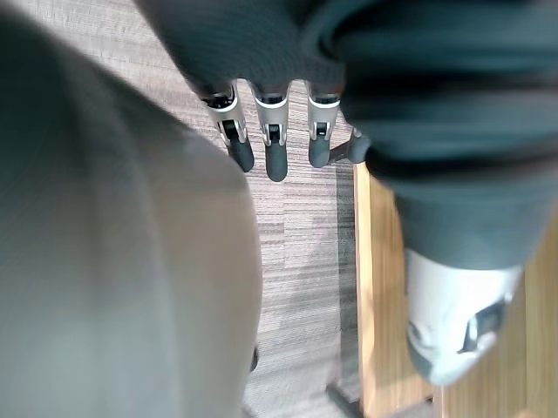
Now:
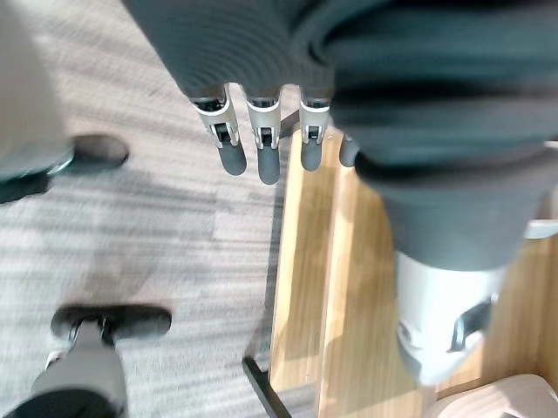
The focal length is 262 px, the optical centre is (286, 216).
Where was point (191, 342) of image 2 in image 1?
[277, 375]
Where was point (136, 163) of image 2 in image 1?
hidden
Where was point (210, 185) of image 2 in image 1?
[277, 216]
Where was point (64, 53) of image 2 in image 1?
hidden
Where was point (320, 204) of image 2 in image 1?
[392, 221]
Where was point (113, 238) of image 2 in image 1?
hidden
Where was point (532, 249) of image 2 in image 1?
out of view
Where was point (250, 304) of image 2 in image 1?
[327, 330]
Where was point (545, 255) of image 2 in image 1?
out of view
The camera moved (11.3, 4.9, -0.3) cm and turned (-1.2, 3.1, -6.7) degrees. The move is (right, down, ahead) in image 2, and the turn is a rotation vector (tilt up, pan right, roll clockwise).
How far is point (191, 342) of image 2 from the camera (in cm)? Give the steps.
Same point in image 1: (277, 375)
Lens distortion: small
Corrected for the turn = (277, 375) rotated by (1.2, -3.1, 6.7) degrees = (245, 365)
Disparity in x = 245 - 191 = 54 px
Pixels from centre = 245 - 286 = -41 px
Depth = (focal length · move right - pixels from centre · move ahead) / disparity = (262 · 11.3 - (-41) · (-0.3)) / 54 = (2960.6 - 12.3) / 54 = 2948.3 / 54 = 54.6 cm
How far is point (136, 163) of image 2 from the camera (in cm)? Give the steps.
Same point in image 1: hidden, so can't triangulate
Depth by eye ≈ 49.6 cm
